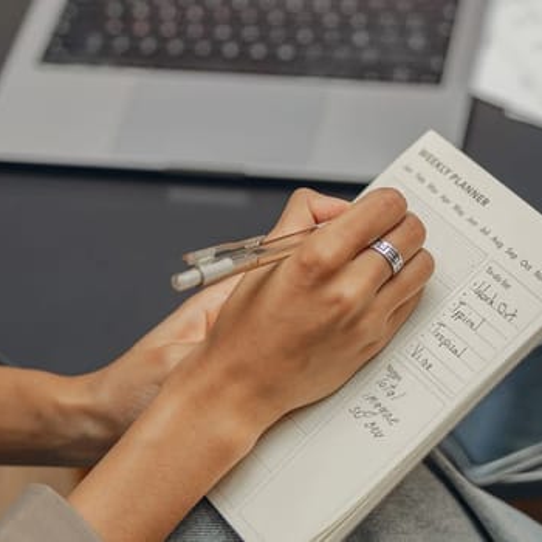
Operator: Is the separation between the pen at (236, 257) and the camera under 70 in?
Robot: yes
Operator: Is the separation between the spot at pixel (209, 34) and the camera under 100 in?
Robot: yes
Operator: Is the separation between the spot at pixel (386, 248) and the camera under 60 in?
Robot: yes
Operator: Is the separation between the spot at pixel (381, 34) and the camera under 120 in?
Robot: yes
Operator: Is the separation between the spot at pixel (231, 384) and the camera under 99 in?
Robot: yes
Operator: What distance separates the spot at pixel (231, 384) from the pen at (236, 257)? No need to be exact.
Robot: 0.07 m
